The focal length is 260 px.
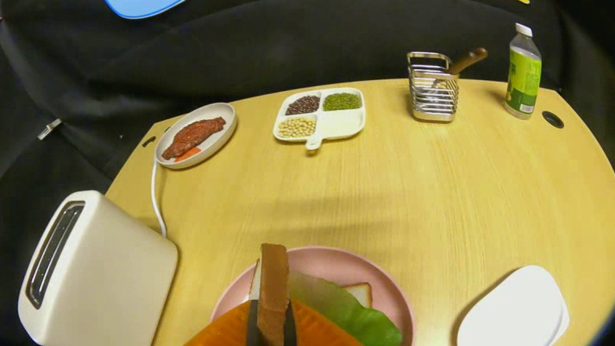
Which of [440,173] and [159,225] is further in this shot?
[159,225]

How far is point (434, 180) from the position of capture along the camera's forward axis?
300 millimetres

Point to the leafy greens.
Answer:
(349, 313)

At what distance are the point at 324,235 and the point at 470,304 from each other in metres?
0.182

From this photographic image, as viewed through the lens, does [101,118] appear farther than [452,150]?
Yes

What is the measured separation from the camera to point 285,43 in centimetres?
50.9

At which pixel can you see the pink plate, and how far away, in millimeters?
(370, 273), 219 millimeters

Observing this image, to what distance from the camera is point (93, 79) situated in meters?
0.547

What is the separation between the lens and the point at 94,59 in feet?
1.603

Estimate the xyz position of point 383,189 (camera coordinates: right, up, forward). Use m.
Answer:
(0.095, -0.021, 0.309)

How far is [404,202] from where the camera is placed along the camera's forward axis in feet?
0.942

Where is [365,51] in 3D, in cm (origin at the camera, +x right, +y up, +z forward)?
(13.7, 31.4, 50.8)

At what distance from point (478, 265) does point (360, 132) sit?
0.279m

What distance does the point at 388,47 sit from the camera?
491mm

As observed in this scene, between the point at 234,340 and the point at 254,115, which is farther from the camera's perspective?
the point at 254,115

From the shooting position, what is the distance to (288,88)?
0.608 m

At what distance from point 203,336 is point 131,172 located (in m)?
0.566

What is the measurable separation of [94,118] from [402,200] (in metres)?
0.946

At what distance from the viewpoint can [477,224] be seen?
241mm
